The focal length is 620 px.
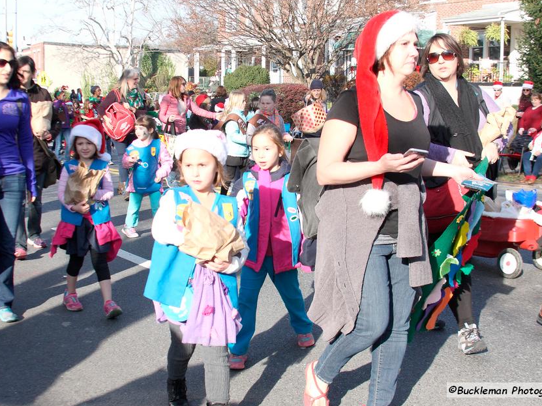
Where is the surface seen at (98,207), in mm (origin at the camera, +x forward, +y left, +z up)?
(5102, 1424, -38)

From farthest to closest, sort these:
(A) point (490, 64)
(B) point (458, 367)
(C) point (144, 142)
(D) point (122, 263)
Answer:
(A) point (490, 64)
(C) point (144, 142)
(D) point (122, 263)
(B) point (458, 367)

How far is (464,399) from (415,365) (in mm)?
492

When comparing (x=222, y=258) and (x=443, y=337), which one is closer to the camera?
(x=222, y=258)

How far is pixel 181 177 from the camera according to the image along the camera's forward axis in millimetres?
3373

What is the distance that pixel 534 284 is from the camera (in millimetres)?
6079

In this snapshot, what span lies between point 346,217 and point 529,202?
4226 mm

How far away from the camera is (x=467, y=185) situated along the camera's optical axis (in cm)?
327

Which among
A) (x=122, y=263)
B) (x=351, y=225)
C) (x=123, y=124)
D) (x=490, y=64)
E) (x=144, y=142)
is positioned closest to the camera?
(x=351, y=225)

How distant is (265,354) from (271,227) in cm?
90

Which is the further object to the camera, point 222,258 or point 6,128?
point 6,128

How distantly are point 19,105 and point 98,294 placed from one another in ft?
5.95

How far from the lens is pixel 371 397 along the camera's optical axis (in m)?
3.24

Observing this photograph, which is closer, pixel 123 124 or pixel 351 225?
pixel 351 225

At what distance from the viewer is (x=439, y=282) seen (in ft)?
11.8

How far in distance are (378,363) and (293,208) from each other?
1.33 meters

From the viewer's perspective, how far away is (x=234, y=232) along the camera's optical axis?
313cm

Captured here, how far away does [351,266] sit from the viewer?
3.01 m

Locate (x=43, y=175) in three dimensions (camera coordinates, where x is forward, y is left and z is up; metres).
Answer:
(7.01, 2.58, 0.31)

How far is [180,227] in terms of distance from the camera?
307cm

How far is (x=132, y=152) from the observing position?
7.79 meters

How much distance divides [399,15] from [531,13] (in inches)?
768

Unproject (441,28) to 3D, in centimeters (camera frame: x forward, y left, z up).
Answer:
(3571, -969, 996)
